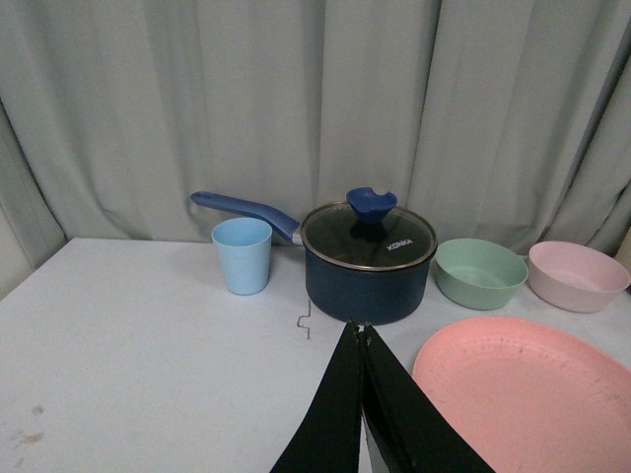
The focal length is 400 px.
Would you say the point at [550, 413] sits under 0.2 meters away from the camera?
No.

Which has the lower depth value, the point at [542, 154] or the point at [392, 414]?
point at [392, 414]

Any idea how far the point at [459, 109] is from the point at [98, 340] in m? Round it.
0.51

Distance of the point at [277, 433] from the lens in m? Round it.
0.36

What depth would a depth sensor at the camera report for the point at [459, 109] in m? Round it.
0.48

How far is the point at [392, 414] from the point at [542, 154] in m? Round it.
0.56

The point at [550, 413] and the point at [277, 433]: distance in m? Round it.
0.26

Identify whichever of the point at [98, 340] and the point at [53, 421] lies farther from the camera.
point at [98, 340]

